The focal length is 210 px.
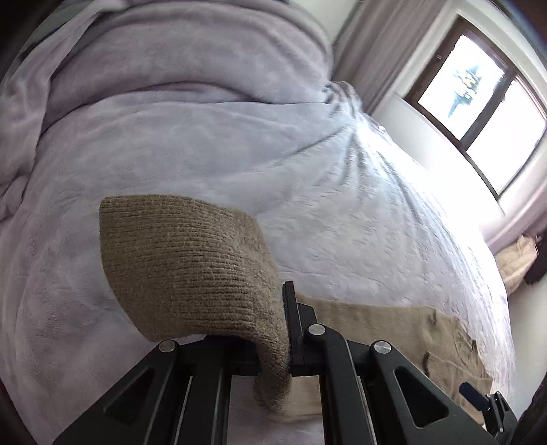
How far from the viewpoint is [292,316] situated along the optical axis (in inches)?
3.46

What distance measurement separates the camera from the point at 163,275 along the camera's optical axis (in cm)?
6.4

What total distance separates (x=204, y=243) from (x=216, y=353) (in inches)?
1.51

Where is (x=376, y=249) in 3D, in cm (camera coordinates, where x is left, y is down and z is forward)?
(-15.2, 2.2, 29.3)

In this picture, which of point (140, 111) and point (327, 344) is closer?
point (327, 344)

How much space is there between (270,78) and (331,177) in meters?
0.208

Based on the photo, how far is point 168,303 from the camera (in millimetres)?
64

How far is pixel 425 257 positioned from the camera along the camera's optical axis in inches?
14.28

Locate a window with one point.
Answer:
(478, 89)

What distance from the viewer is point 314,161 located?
0.353m

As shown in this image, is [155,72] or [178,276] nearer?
[178,276]

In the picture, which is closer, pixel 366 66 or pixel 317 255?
pixel 317 255

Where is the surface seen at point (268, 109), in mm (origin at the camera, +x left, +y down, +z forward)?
(10, -207, 305)

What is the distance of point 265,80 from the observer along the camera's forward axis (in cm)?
27.8

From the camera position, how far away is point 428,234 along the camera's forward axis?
0.436 meters

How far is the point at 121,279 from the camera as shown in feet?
0.207

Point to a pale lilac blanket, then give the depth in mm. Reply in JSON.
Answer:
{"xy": [212, 143], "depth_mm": 214}

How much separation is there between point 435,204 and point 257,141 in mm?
757

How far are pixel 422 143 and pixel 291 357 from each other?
1778 mm
